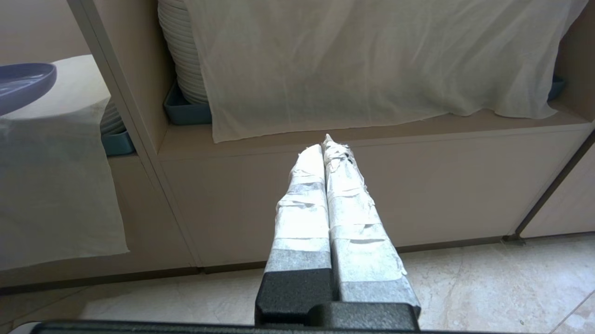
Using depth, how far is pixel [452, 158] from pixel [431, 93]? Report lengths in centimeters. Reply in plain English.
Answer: Straight-line distance, pixel [452, 158] to pixel [431, 93]: 13.3 cm.
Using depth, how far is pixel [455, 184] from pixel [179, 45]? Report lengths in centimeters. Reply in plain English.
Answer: Straight-line distance, pixel [455, 184] to pixel [179, 45]: 59.2 cm.
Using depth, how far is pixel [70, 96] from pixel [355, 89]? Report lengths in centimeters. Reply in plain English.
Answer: Straight-line distance, pixel [70, 96] to pixel [355, 89]: 48.8 cm.
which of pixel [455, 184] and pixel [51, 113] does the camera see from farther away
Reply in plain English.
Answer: Seen from the camera, of pixel [455, 184] and pixel [51, 113] the further one is pixel [455, 184].
